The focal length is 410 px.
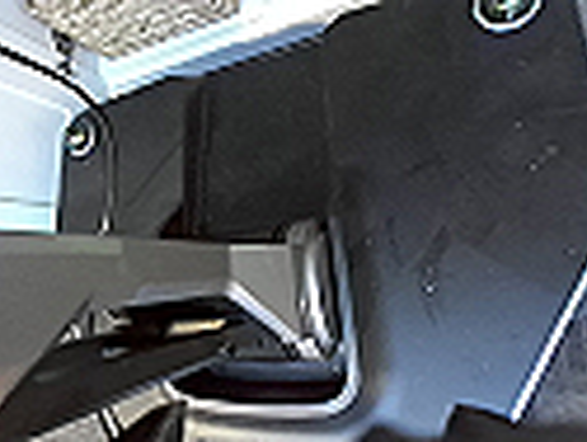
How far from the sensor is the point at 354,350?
1.196ft

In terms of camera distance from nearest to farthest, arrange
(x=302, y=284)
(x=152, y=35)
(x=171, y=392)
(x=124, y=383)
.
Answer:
(x=124, y=383)
(x=302, y=284)
(x=171, y=392)
(x=152, y=35)

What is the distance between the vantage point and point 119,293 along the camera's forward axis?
16.9cm

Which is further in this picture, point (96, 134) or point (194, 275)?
point (96, 134)

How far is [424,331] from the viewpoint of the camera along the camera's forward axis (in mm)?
373

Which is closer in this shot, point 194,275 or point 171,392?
point 194,275

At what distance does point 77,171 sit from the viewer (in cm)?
56.6

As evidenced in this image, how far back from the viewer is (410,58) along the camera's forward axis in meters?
0.428

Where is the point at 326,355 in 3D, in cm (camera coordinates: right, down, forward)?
(2.7, 11.5, 35.5)

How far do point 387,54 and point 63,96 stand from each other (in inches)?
23.01

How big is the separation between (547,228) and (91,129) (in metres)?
0.550

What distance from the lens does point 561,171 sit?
36.4 cm

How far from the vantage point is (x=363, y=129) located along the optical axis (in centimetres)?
43.1

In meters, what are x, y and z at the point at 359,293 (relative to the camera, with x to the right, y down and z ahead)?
(0.061, 0.069, 0.397)

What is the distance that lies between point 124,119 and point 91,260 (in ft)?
1.497

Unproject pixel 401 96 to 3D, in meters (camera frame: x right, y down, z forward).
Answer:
(0.106, -0.124, 0.424)

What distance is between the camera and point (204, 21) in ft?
2.341

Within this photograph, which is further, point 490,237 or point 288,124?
point 288,124

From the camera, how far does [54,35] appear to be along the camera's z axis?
70.9 cm

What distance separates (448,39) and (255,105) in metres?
0.228

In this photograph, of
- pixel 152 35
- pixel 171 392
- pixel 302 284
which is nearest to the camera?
pixel 302 284

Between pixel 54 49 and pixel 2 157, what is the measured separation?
244 mm

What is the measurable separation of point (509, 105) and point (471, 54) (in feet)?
0.207
